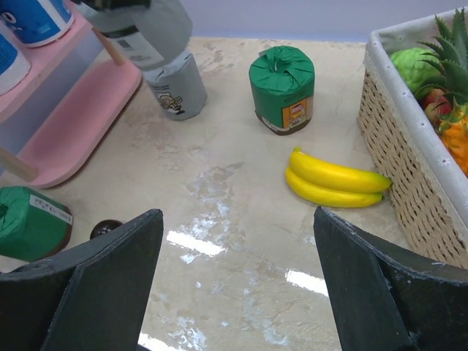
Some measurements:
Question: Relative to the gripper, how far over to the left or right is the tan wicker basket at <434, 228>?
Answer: 8.9 in to the right

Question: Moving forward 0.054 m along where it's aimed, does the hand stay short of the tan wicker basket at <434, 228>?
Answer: yes

